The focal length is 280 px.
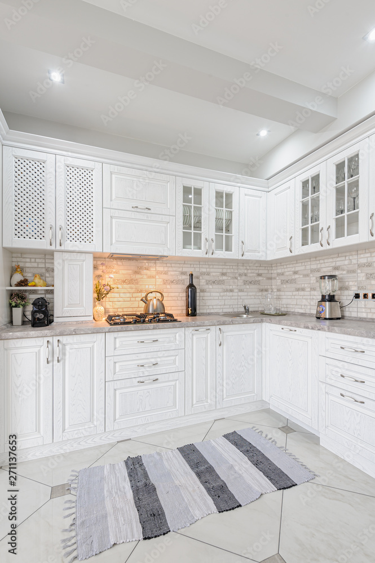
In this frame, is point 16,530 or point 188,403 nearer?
point 16,530

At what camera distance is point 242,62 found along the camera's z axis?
205cm

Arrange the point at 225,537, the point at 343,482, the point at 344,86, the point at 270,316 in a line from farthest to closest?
the point at 270,316
the point at 344,86
the point at 343,482
the point at 225,537

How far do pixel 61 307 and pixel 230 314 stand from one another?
1852mm

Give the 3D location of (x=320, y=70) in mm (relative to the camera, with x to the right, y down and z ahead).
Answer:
(1012, -1617, 2164)

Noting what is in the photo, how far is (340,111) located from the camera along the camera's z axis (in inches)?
95.2

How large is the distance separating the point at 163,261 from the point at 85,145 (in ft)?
4.38

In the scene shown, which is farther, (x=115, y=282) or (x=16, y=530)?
(x=115, y=282)

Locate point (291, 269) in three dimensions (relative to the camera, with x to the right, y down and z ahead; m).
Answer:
(1.25, -0.15, 3.43)

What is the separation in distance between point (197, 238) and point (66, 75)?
1723 millimetres

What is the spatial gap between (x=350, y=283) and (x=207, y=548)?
232cm

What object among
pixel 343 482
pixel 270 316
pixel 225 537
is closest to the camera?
pixel 225 537

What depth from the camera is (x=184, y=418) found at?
2557mm

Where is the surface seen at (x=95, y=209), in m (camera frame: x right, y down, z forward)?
(-0.83, -0.65, 2.54)

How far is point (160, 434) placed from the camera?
2.42 meters

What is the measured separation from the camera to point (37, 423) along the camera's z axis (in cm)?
208

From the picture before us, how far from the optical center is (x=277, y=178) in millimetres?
3178

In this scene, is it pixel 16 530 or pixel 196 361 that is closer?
pixel 16 530

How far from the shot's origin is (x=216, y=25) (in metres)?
1.80

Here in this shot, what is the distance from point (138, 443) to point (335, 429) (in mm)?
1509

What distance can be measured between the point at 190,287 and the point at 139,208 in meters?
0.99

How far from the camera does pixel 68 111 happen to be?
2.55 meters

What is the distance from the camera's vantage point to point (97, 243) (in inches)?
100
